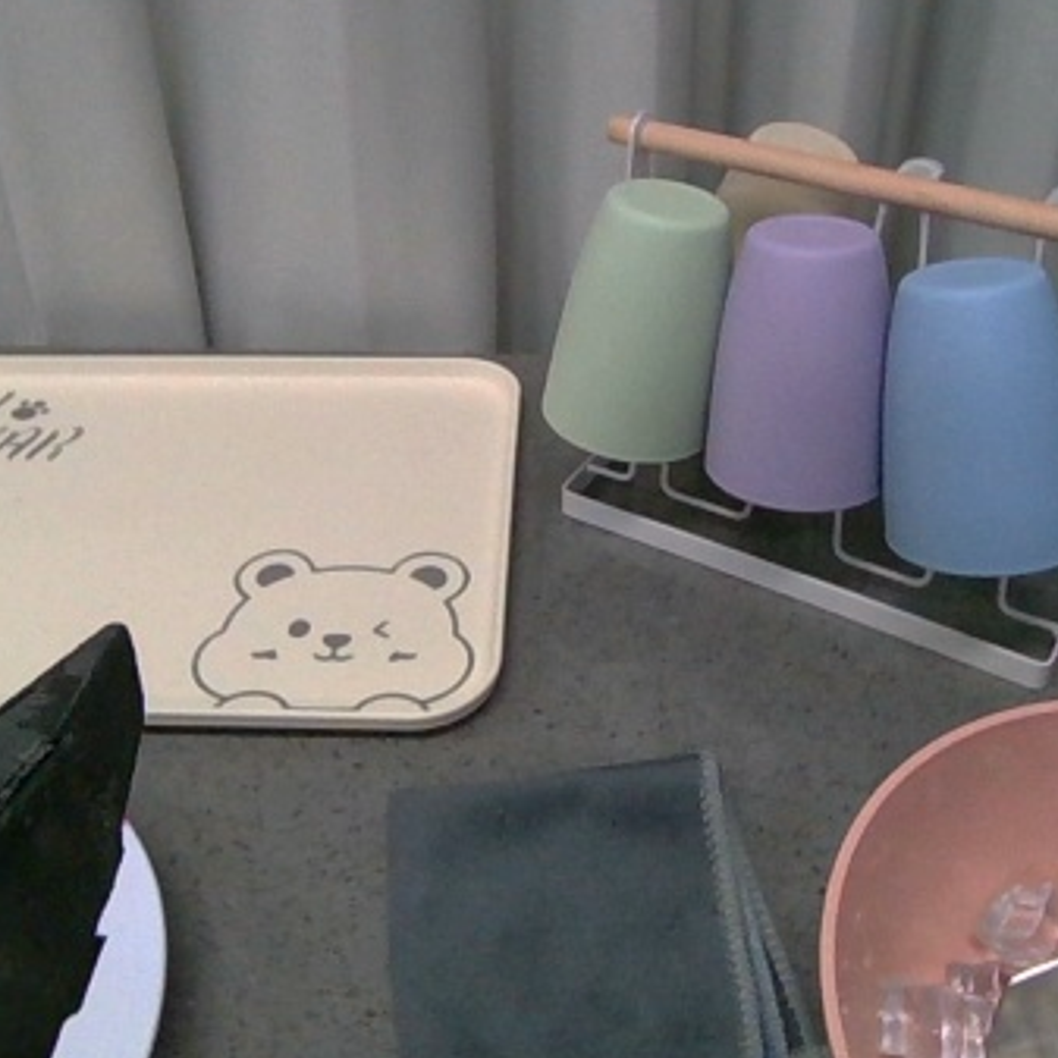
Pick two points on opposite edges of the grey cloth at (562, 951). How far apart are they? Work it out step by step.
Real size ≈ 12.1 cm
Edges: (392, 973), (769, 925)
Size in pixels = sqrt((769 - 392)^2 + (973 - 925)^2) = 380 px
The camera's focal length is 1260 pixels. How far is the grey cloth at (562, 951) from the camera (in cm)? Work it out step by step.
Depth = focal length * real size / size in pixels = 1260 * 12.1 / 380 = 40.1 cm
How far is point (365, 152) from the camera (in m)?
0.678
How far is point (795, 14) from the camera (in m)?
0.667
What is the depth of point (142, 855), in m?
0.403
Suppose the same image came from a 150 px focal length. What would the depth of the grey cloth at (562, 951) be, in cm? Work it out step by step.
Depth = focal length * real size / size in pixels = 150 * 12.1 / 380 = 4.8 cm
